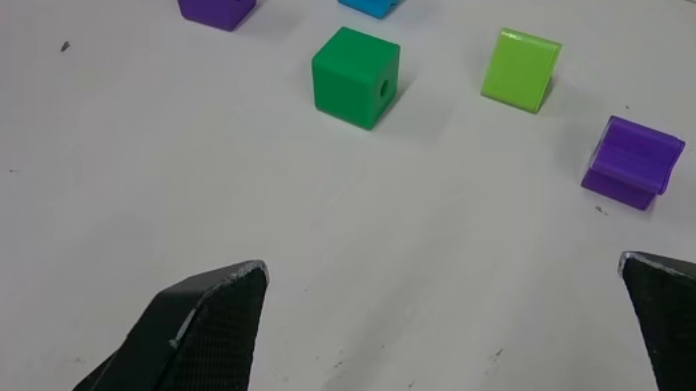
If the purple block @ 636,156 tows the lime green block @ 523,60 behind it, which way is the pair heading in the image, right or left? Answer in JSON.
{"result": "right"}
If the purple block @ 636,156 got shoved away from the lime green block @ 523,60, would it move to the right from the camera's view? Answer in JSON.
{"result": "yes"}
